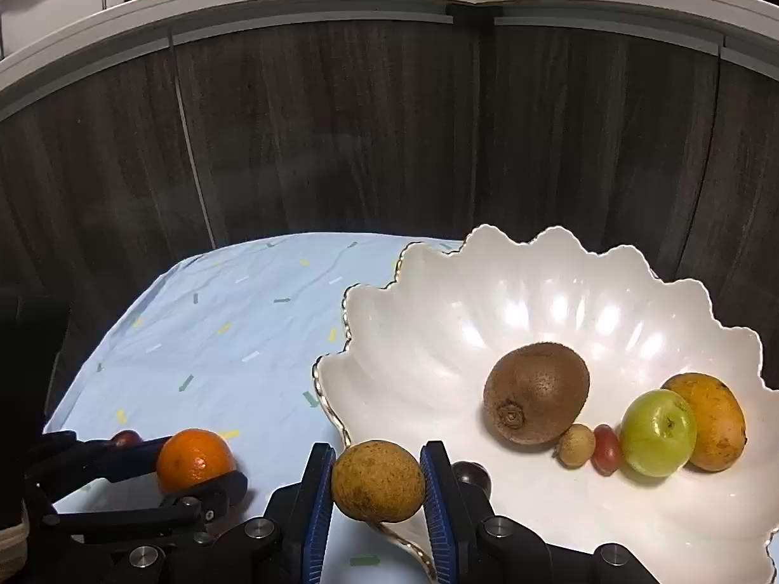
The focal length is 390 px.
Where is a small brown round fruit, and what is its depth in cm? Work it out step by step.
Location: (376, 479)
Edge pixels: (378, 440), (378, 522)
Size in pixels = 522 − 440 = 82 px
Physical size ≈ 2.3 cm
Depth = focal length × physical size ÷ size in pixels = 390 × 2.3 ÷ 82 = 10.9 cm
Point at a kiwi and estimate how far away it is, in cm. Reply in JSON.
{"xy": [538, 388], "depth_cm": 18.4}
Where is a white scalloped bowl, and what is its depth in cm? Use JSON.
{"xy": [425, 339], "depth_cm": 26.0}
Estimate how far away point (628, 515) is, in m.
0.167
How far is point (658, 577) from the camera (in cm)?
12.9
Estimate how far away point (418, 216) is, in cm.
62.5
